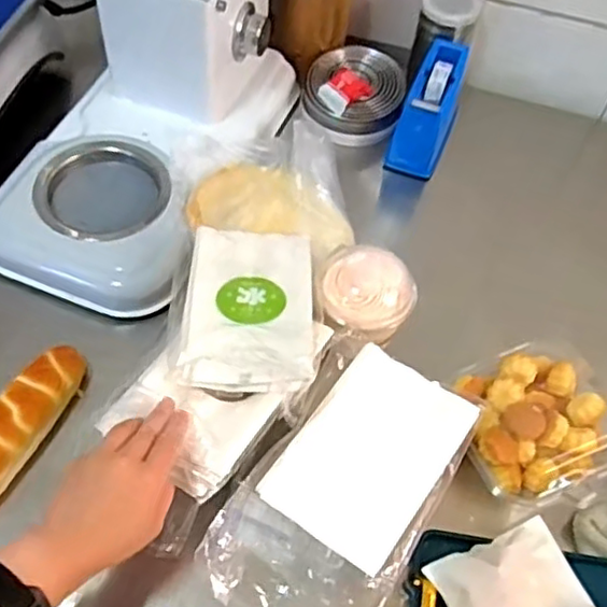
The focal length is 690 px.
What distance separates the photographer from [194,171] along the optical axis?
747 mm

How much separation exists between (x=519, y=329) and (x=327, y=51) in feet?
1.397

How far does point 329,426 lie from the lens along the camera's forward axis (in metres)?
0.566

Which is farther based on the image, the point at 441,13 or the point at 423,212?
the point at 423,212

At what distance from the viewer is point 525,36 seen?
2.974 feet

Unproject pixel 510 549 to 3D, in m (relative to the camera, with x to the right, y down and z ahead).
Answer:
(0.163, 0.194, 0.534)

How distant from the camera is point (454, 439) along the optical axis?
22.07 inches

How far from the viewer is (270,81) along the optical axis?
85.2 centimetres

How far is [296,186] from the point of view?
764mm

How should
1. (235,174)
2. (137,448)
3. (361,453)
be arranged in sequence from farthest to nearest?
1. (235,174)
2. (361,453)
3. (137,448)

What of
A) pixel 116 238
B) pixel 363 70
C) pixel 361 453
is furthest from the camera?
pixel 363 70

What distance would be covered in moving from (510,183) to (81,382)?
621mm

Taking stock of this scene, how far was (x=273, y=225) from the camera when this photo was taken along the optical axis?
74.4cm

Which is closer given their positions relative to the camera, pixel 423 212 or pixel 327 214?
pixel 327 214

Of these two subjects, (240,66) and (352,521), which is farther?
(240,66)

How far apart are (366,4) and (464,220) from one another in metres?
0.296

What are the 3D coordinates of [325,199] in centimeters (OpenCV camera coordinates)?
(2.2, -10.8, 77.2)

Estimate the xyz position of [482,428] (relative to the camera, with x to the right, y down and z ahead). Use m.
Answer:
(0.154, 0.110, 0.599)

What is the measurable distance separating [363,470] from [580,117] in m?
0.608

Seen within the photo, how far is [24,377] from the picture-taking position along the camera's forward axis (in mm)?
604

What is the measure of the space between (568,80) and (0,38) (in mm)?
667

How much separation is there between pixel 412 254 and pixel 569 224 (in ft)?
0.658

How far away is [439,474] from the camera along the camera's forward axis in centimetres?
54.3
